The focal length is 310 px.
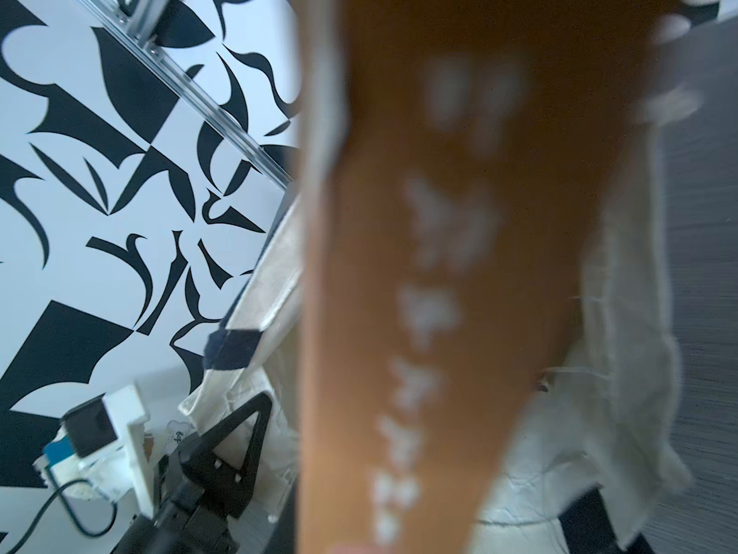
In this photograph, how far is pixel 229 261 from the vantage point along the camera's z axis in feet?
2.432

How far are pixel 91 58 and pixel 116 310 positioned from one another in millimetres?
437

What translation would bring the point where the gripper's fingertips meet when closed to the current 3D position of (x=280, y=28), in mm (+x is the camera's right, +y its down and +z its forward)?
(-148, -447, 431)

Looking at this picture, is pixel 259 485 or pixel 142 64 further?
pixel 142 64

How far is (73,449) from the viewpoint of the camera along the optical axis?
0.200 m

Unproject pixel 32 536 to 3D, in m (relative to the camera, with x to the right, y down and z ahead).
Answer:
(-0.557, 0.400, 0.473)

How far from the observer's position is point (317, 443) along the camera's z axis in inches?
4.15

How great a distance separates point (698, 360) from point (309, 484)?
0.989ft

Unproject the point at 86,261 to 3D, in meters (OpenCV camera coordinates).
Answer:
(-0.513, -0.026, 0.531)

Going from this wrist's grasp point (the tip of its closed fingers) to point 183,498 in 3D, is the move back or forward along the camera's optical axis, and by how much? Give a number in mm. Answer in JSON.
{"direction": "forward", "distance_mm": 120}

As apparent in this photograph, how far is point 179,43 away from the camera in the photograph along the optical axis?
1.943 feet

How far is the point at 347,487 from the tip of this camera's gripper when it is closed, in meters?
0.032

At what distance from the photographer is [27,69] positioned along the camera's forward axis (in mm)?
474

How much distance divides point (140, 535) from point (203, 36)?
2.330ft

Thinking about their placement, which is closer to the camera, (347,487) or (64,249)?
(347,487)

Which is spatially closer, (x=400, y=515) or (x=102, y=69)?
(x=400, y=515)

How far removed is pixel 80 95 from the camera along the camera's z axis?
52.6cm

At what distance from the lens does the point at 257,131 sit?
753mm

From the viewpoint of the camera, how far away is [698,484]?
0.219 meters

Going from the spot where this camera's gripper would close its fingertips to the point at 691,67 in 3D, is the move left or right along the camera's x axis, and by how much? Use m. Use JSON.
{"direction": "right", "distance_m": 0.330}

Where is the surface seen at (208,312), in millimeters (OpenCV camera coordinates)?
(-375, 78, 700)

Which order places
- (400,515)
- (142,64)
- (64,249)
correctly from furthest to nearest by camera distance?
(142,64)
(64,249)
(400,515)

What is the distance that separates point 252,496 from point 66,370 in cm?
50.0

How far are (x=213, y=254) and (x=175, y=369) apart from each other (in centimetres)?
25.0

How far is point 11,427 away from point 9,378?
0.073m

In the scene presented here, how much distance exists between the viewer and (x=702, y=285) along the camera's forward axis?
0.260 metres

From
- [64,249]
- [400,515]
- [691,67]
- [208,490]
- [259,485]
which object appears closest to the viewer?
[400,515]
